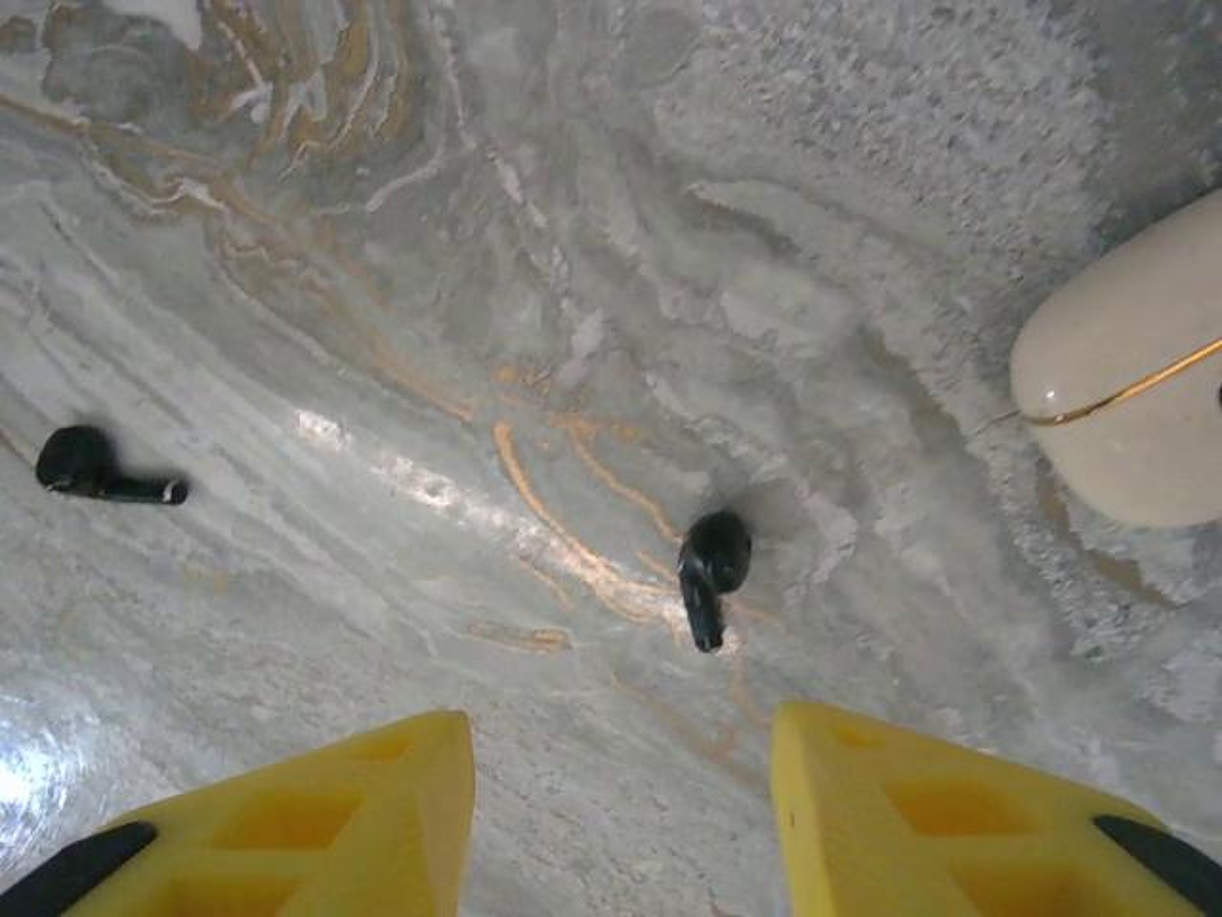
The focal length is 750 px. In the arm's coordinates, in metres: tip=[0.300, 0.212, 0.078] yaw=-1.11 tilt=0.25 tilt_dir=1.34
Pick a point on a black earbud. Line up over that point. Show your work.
Black earbud: pixel (713, 564)
Going straight down, the gripper lands at: (676, 554)
Gap right in the picture: about 0.008 m
Gap up in the picture: about 0.000 m
Picture right, in the arm's axes = (cos(yaw), sin(yaw)) = (cos(-1.11), sin(-1.11)) = (0.445, -0.896)
Picture up, in the arm's axes = (-sin(yaw), cos(yaw)) = (0.896, 0.445)
Move = gap right * picture right + gap up * picture up = 0.008 * (0.445, -0.896) + 0.000 * (0.896, 0.445) = (0.004, -0.007) m
Goal = tip + move = (0.300, 0.212) + (0.004, -0.007) = (0.304, 0.205) m
Distance to move = sqrt(0.004^2 + (-0.007)^2) = 0.008 m
Lined up to begin with (within 0.02 m)? 0.008 < 0.02, so yes
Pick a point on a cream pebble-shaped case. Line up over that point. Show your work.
Cream pebble-shaped case: pixel (1146, 402)
Going straight down, the gripper lands at: (676, 554)
Gap right in the picture: about 0.072 m
Gap up in the picture: about 0.036 m
Picture right, in the arm's axes = (cos(yaw), sin(yaw)) = (cos(-1.11), sin(-1.11)) = (0.445, -0.896)
Picture up, in the arm's axes = (-sin(yaw), cos(yaw)) = (0.896, 0.445)
Move = gap right * picture right + gap up * picture up = 0.072 * (0.445, -0.896) + 0.036 * (0.896, 0.445) = (0.064, -0.048) m
Goal = tip + move = (0.300, 0.212) + (0.064, -0.048) = (0.364, 0.164) m
Distance to move = sqrt(0.064^2 + (-0.048)^2) = 0.080 m
Lined up to begin with (within 0.02 m)? 0.080 >= 0.02, so no
